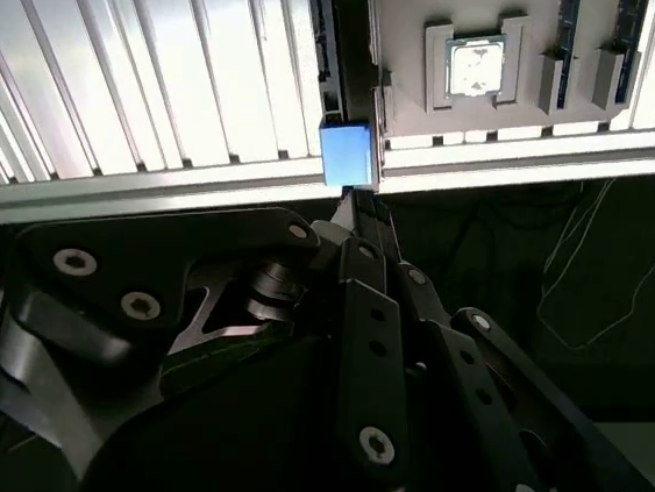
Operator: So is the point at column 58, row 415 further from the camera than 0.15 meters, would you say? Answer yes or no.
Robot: No.
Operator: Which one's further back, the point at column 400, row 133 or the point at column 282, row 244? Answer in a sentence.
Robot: Of the point at column 400, row 133 and the point at column 282, row 244, the one with the larger depth is the point at column 400, row 133.
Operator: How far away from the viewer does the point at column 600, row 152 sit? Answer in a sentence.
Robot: From the lens, the point at column 600, row 152 is about 0.348 meters away.
